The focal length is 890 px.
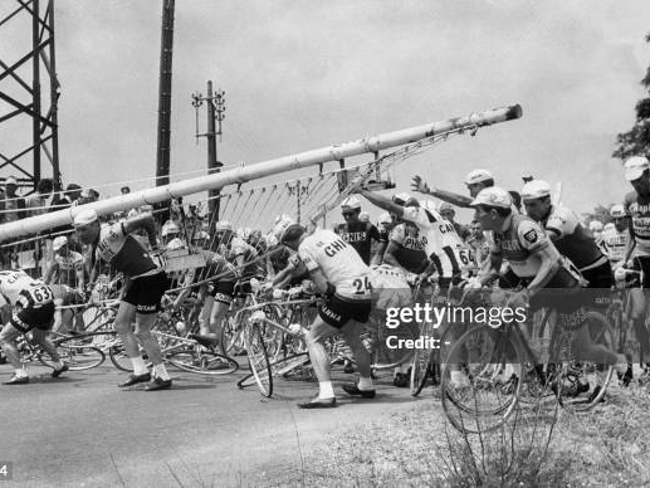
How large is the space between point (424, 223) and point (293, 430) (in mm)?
3482

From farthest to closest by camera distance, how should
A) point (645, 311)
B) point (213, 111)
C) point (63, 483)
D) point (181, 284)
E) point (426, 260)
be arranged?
point (213, 111) → point (181, 284) → point (426, 260) → point (645, 311) → point (63, 483)

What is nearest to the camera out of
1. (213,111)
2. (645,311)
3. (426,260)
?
(645,311)

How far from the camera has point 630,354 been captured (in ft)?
25.9

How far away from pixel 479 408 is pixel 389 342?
3451 mm

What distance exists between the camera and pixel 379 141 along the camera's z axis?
11.2 meters

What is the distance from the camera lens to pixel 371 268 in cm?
948

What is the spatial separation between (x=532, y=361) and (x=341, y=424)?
165 cm

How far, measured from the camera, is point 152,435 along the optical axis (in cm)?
723

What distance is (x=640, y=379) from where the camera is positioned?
7.65 meters

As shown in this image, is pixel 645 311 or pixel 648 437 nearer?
pixel 648 437

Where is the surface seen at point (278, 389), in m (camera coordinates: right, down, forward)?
(-0.50, 1.57, 9.63)

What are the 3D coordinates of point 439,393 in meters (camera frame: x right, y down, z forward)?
(0.81, 1.05, 6.31)

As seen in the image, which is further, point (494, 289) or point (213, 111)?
point (213, 111)

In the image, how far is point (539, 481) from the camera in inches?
188

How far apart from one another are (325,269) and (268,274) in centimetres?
418

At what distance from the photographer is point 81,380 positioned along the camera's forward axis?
11.4m

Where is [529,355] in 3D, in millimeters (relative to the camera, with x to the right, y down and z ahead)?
(1537, 835, 6718)

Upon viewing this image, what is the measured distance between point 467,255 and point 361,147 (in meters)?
2.10

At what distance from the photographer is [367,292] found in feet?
27.7

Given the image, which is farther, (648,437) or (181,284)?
(181,284)

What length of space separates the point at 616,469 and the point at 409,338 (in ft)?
13.5

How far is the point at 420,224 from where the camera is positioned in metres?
9.87
